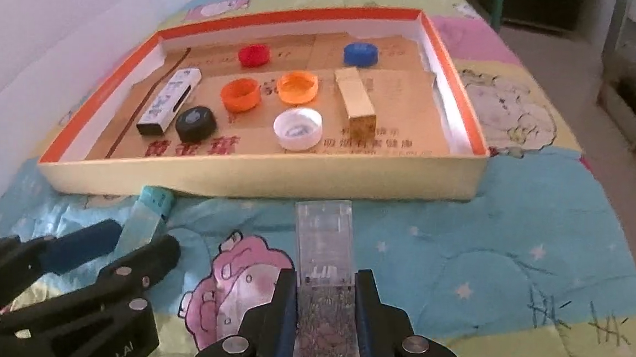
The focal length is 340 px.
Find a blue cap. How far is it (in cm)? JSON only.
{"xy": [357, 53], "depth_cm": 27.1}
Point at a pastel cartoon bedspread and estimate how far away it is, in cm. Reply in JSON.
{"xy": [526, 270], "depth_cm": 14.6}
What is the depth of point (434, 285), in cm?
14.7
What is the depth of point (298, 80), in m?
0.252
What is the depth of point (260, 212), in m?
0.181
